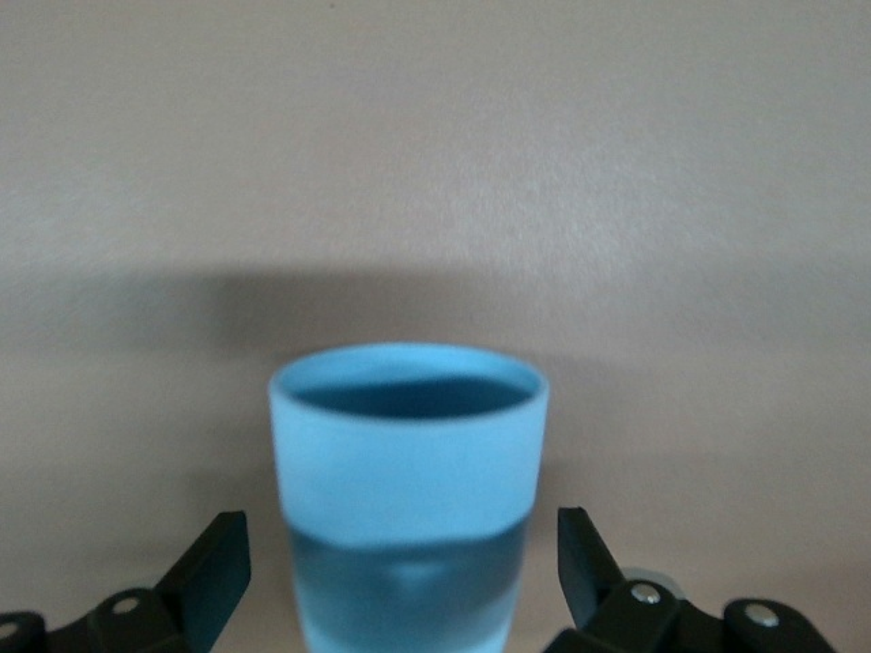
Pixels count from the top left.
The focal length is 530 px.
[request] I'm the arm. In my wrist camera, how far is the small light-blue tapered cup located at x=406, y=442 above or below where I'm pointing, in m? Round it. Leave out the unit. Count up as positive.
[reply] +0.04
